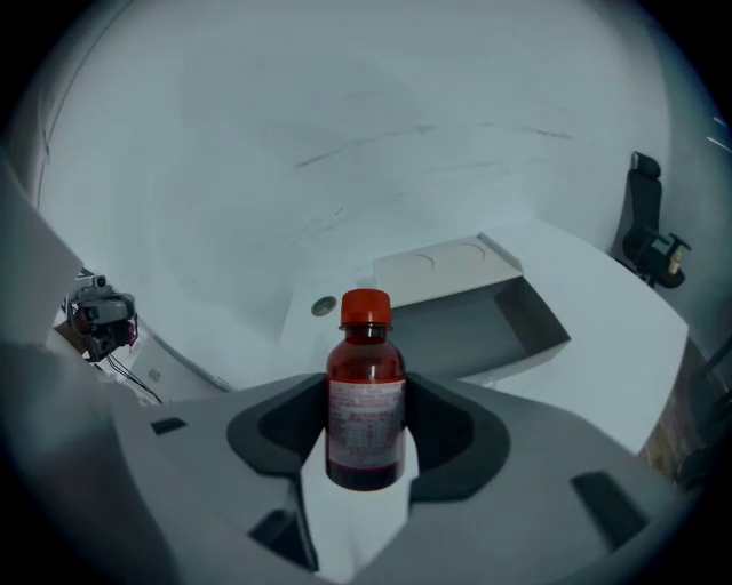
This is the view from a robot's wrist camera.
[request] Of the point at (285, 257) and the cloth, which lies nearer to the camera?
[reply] The camera can't see the cloth from here.
